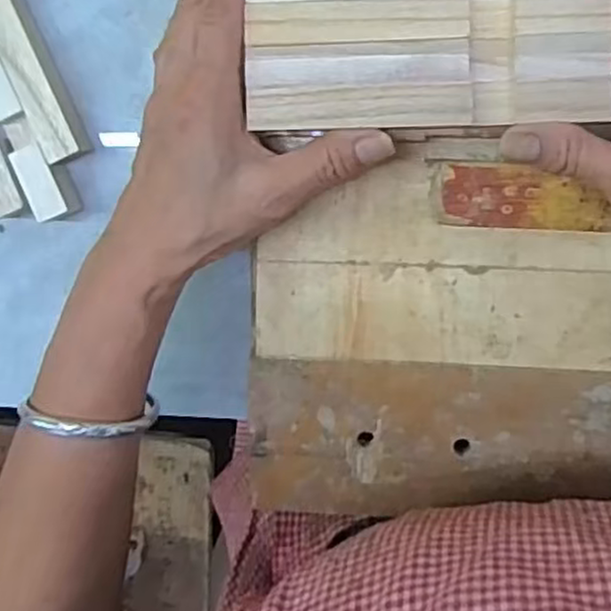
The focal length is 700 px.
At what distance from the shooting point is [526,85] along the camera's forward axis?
0.893 feet

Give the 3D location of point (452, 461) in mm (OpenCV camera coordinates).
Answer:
(75, 75, 374)

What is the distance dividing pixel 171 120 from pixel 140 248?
5.6cm

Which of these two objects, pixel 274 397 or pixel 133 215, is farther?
pixel 274 397

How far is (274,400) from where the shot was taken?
0.378 m

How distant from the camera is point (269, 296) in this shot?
34.2 centimetres

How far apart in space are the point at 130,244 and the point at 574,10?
0.207 metres

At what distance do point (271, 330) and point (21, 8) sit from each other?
21.5 cm

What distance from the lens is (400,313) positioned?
334 mm

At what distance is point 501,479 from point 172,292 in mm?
191

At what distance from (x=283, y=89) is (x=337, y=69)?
24mm

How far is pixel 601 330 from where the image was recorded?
32.4 cm

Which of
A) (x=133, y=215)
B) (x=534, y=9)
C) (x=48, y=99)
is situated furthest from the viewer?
(x=48, y=99)

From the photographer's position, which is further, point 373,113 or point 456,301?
point 456,301

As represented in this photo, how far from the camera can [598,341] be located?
0.326m

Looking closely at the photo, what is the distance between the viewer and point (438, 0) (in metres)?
0.268

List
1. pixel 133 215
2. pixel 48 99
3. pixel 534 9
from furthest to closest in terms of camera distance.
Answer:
pixel 48 99 > pixel 133 215 > pixel 534 9

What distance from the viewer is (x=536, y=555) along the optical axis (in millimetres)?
257

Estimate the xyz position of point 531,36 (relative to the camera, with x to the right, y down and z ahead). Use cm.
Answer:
(9.2, -10.9, 26.7)

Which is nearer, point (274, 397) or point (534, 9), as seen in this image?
point (534, 9)

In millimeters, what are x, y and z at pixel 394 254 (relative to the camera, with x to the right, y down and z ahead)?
(42, -26, 331)

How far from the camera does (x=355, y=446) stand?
38.0 cm

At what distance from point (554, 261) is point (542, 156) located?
0.065 metres
